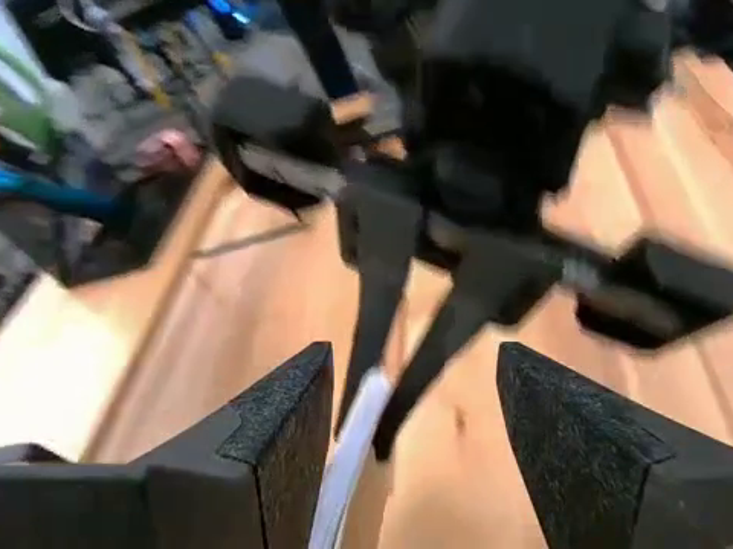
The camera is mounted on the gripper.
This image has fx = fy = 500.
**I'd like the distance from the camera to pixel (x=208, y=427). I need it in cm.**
6.7 centimeters

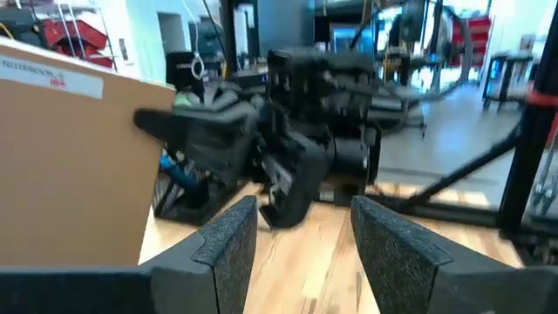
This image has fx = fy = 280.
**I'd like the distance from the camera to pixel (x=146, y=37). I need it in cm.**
482.2 centimeters

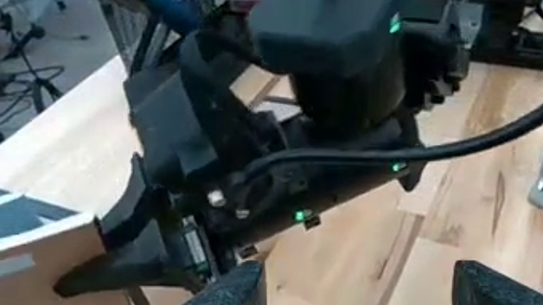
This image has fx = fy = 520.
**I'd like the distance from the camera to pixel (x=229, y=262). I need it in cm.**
26.7 centimeters

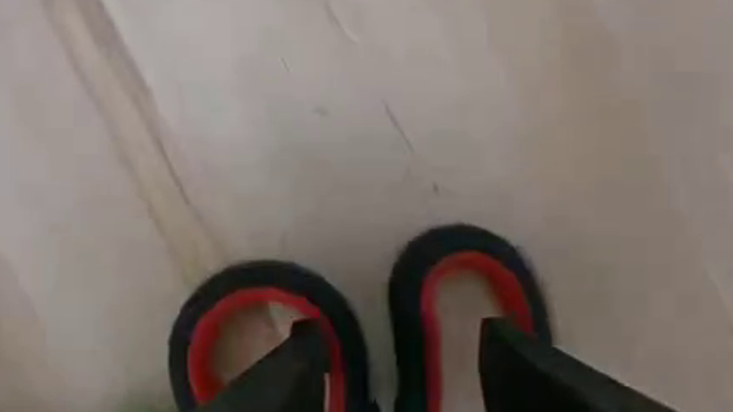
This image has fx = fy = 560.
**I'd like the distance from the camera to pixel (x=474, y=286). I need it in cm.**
11.6 centimeters

